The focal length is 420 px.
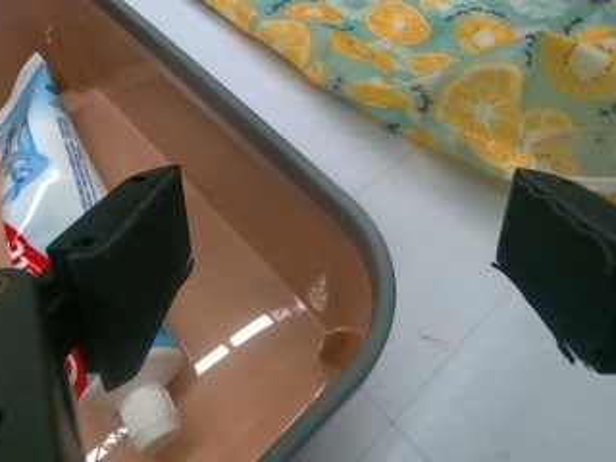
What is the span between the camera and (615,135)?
0.208 m

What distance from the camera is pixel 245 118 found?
141mm

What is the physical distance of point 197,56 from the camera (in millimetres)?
282

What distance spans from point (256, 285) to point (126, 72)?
0.407ft

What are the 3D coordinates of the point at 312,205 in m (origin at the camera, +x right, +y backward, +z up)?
(0.002, -0.138, 0.009)

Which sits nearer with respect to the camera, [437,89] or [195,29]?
[437,89]

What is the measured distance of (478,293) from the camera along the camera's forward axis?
20.3cm

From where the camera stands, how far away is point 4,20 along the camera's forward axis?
8.75 inches

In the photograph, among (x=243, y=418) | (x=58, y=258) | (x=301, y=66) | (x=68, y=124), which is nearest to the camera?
(x=58, y=258)

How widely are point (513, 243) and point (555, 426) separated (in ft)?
0.407

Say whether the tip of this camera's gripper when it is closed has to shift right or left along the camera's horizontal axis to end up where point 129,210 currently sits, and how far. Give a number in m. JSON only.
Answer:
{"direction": "left", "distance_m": 0.043}

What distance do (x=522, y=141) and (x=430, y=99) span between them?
51 mm

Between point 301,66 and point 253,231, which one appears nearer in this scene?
point 253,231

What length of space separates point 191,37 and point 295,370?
23.7 cm

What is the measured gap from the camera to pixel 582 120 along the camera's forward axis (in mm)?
205

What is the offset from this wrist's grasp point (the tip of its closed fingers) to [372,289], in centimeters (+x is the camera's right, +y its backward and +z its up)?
(1.1, -0.8, -2.1)

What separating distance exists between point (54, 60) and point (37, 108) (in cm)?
5.5

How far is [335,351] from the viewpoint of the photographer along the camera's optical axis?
6.72 inches

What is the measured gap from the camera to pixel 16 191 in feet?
0.614

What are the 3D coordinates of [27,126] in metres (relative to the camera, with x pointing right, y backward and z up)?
(-0.134, -0.202, 0.050)

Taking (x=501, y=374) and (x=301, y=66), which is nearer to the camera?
(x=501, y=374)

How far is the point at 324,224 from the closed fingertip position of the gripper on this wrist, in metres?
0.031

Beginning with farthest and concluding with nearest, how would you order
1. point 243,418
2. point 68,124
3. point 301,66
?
1. point 301,66
2. point 68,124
3. point 243,418

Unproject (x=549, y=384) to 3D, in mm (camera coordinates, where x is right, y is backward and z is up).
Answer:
(107, -182, -68)

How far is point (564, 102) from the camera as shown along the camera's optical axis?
0.203 metres

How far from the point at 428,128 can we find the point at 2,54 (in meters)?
0.234

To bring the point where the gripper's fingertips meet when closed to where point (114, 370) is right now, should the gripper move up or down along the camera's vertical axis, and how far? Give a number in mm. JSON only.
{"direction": "down", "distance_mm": 31}
